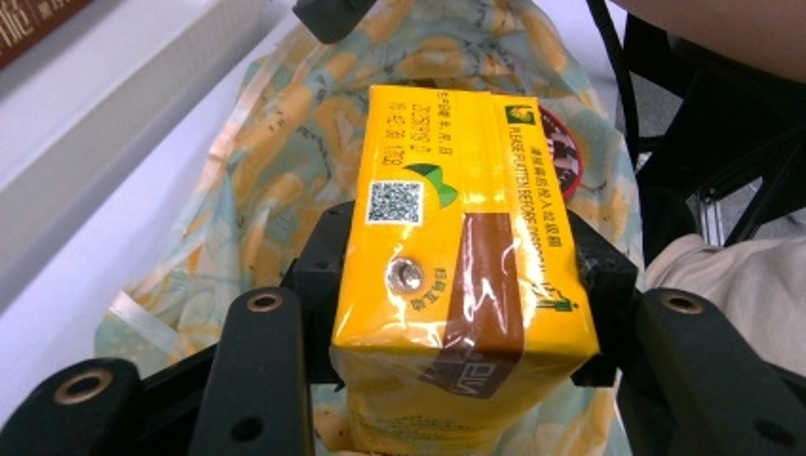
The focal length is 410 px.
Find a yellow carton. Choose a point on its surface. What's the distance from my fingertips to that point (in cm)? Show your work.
Where the fingertips would meet: at (439, 235), depth ~ 11.2 cm
Yellow carton: at (462, 331), depth ~ 6.7 cm
Forward = object depth - fingertip depth = 6.7 - 11.2 = -4.5 cm
Right of the fingertips ~ 0.0 cm
Down from the fingertips ~ 1.5 cm
Total distance = sqrt(forward**2 + right**2 + down**2) = sqrt((-4.5)**2 + 0.0**2 + 1.5**2) = 4.7 cm
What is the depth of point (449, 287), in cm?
7.1
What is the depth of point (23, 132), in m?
0.21
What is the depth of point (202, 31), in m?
0.23
